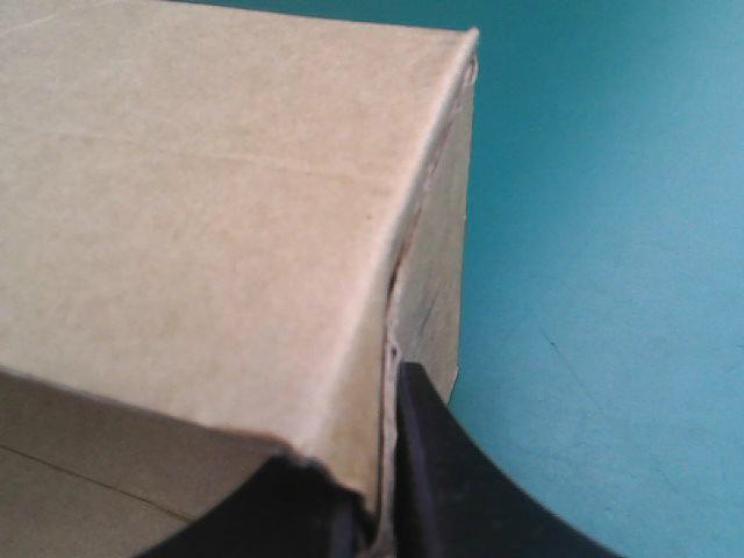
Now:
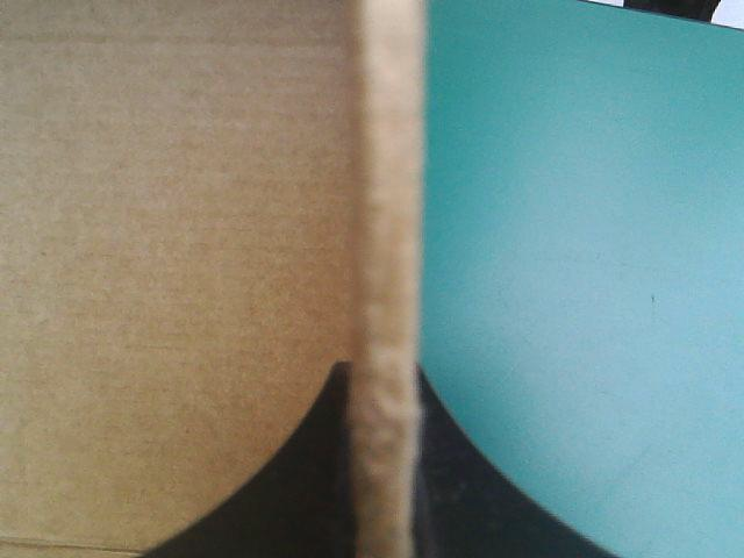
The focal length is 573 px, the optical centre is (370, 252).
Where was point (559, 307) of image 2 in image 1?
out of view
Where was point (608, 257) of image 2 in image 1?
out of view
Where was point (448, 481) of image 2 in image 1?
on the gripper
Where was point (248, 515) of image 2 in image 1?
on the gripper
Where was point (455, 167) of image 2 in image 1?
[687, 58]
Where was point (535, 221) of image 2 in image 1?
out of view
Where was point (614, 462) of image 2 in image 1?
out of view
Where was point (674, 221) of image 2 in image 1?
out of view
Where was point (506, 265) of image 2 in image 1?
out of view
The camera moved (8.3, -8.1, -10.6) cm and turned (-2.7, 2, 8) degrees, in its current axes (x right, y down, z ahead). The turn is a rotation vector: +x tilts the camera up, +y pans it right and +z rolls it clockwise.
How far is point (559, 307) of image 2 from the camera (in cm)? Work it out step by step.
Match in image 1: out of view, so can't triangulate
Depth ≈ 36.6 cm
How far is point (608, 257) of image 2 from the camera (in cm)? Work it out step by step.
Match in image 1: out of view, so can't triangulate
Depth ≈ 37.0 cm
